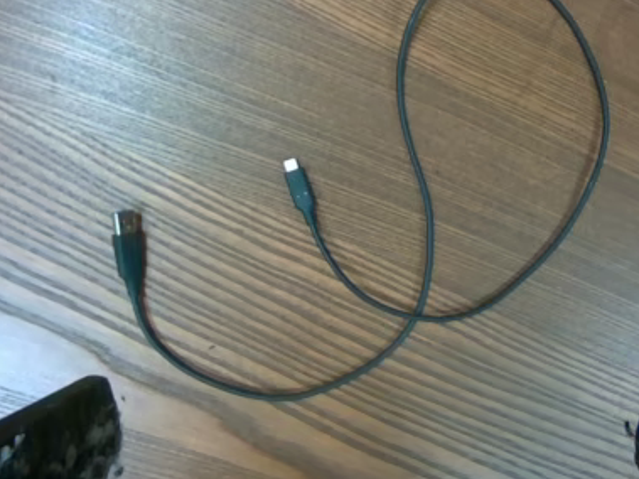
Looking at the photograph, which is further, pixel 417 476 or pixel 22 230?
pixel 417 476

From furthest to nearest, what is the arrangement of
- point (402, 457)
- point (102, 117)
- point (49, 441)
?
point (402, 457) > point (102, 117) > point (49, 441)

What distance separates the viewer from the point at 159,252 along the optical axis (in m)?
0.336

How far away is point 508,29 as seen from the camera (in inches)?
13.20

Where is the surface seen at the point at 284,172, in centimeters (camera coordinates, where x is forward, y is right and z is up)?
(33.5, -2.0, 4.0)

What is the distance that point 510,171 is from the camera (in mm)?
342

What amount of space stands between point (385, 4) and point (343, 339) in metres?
0.210

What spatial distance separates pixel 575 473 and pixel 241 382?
0.233m

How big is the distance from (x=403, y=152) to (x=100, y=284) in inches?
7.72

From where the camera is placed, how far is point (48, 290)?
335 millimetres

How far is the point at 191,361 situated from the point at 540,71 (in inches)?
11.23

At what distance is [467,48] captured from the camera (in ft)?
1.099

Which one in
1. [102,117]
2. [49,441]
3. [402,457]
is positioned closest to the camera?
[49,441]

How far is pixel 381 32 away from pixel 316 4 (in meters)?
0.043

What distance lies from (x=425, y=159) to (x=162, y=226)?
16.4 centimetres

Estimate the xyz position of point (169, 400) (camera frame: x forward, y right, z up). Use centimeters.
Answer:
(34.3, -8.8, -9.6)

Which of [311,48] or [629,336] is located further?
[629,336]

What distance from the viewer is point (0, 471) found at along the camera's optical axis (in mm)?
74

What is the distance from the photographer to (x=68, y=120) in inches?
12.89

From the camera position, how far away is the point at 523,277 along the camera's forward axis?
34.6cm

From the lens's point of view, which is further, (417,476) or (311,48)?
(417,476)

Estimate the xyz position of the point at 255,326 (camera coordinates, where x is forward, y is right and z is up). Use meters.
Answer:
(0.342, -0.038, -0.052)

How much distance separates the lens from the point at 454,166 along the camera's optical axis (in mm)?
340
